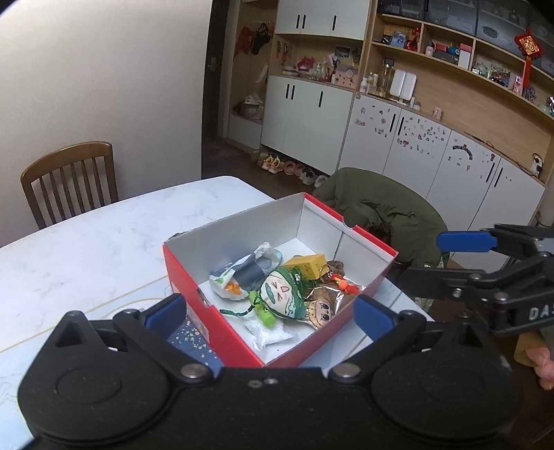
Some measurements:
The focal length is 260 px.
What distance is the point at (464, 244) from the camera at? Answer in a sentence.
In this image, the depth of the point at (464, 244) is roughly 160 millimeters.
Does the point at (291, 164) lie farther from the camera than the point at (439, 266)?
Yep.
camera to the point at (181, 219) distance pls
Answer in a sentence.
The camera sees the point at (181, 219) at a depth of 547 millimeters.
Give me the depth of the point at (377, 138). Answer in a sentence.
The point at (377, 138) appears at a camera distance of 1784 millimeters.
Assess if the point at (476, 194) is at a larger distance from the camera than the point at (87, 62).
Yep.
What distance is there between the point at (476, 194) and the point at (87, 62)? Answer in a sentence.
The distance separating the point at (476, 194) and the point at (87, 62) is roughly 2351 millimeters.
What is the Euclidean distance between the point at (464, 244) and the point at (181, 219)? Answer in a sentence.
The point at (464, 244) and the point at (181, 219) sit about 523 millimeters from each other.
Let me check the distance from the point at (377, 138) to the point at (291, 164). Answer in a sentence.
The Euclidean distance from the point at (377, 138) to the point at (291, 164) measures 995 millimeters.
